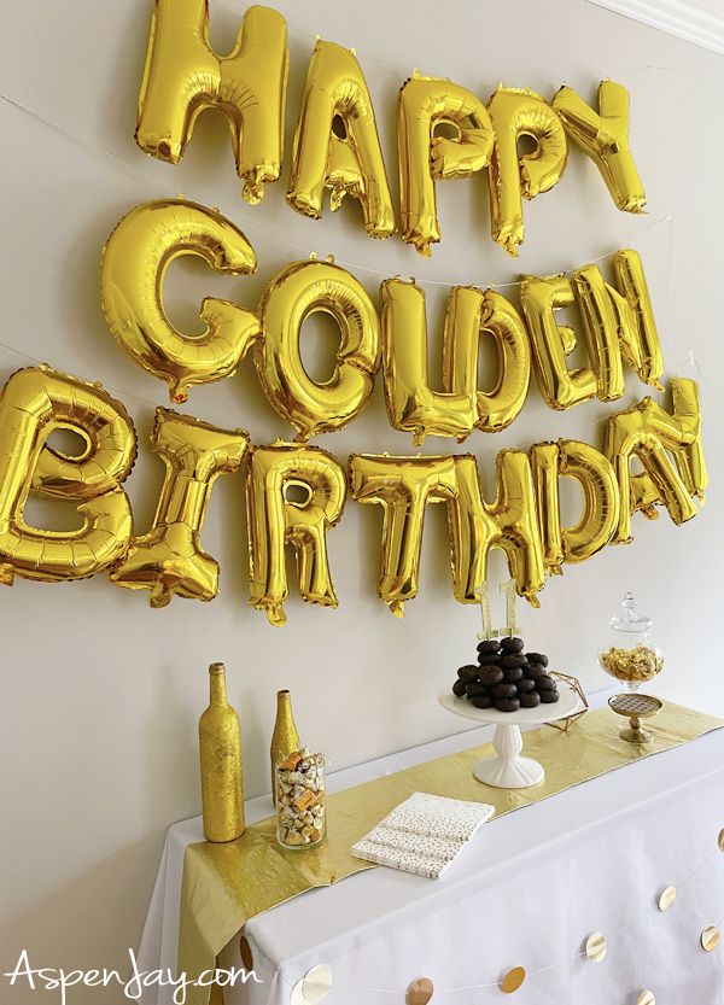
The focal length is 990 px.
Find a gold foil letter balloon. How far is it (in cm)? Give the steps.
Location: (144, 293)
Endpoints: (156, 202), (185, 399)
Size in pixels = √((185 − 156)² + (399 − 202)²) = 199 px
Real size ≈ 34.2 cm
Depth = focal length × real size ÷ size in pixels = 990 × 34.2 ÷ 199 = 170.1 cm
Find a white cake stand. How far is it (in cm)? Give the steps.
Location: (511, 736)
Endpoints: (473, 769), (579, 703)
Size in pixels = √((579 − 473)² + (769 − 703)²) = 125 px
Real size ≈ 23.9 cm
Depth = focal length × real size ÷ size in pixels = 990 × 23.9 ÷ 125 = 189.3 cm
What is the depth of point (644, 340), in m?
2.381
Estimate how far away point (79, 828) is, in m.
1.712
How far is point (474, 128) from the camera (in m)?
2.076
